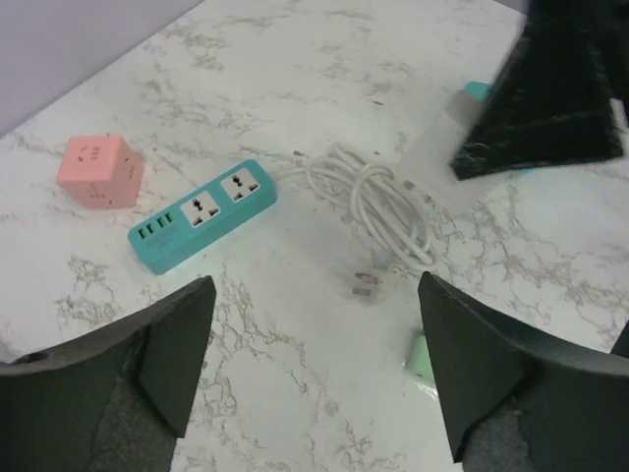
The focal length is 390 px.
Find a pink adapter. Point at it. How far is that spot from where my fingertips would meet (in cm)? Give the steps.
Where the fingertips would meet: pixel (315, 285), depth ≈ 14.9 cm
Pink adapter: pixel (101, 171), depth ≈ 39.6 cm
Ahead = object depth − fingertip depth = 39.6 − 14.9 = 24.7 cm
Right of the fingertips ≈ -22.5 cm
Down from the fingertips ≈ -8.7 cm
Straight-line distance = √(ahead² + right² + down²) = √(24.7² + (-22.5)² + (-8.7)²) = 34.5 cm
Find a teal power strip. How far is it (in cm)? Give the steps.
Pixel: (178, 231)
Opposite edges: (137, 256), (270, 177)
Size in pixels = √((270 − 137)² + (256 − 177)²) = 155 px
True size ≈ 15.8 cm
Depth = focal length × true size ÷ size in pixels = 390 × 15.8 ÷ 155 = 39.8 cm
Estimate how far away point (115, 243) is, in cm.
42.7
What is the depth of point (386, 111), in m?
0.493
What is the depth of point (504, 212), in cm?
42.7
